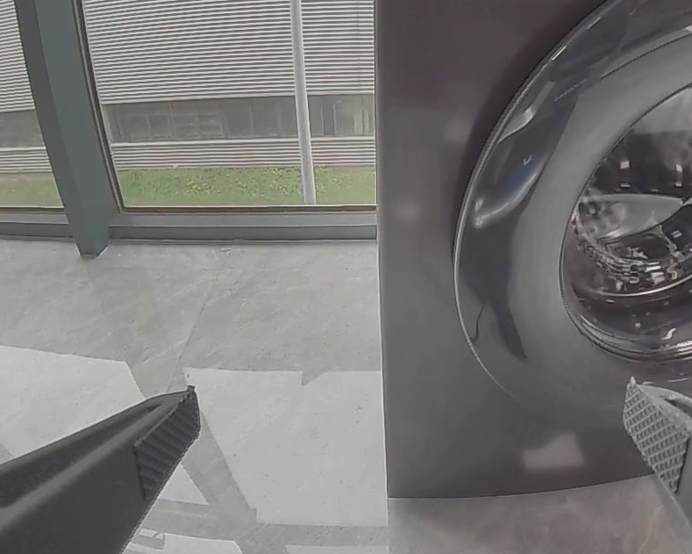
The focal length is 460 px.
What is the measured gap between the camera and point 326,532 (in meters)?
0.622

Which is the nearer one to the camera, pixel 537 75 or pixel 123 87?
pixel 537 75

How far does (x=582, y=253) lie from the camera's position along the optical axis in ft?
1.461

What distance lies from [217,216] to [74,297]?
1.385 ft

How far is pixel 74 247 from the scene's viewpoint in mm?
1233

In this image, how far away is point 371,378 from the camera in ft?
2.735

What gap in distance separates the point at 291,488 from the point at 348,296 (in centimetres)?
44.8

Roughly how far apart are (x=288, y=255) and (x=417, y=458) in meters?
0.701

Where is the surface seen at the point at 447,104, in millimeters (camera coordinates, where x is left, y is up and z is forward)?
(-69, 116, 290)

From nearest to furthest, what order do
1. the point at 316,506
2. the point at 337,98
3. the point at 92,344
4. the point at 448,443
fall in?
the point at 448,443 < the point at 316,506 < the point at 92,344 < the point at 337,98

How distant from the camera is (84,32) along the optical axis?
95.9 centimetres

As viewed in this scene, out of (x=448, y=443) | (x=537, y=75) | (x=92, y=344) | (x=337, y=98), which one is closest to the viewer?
(x=537, y=75)

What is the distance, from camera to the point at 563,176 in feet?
0.957

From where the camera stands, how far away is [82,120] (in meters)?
1.050

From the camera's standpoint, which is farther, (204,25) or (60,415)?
(204,25)

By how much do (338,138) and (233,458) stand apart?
75.0cm

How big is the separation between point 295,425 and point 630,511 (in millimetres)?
530

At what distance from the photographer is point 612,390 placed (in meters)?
0.430

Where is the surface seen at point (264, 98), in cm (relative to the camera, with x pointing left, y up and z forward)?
(20.6, 42.2, 104.7)

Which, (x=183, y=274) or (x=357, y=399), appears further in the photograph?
(x=183, y=274)

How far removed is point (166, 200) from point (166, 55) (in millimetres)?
412

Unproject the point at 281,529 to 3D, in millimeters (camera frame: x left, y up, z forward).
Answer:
(94, -357, 628)

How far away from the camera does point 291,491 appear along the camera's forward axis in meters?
0.675
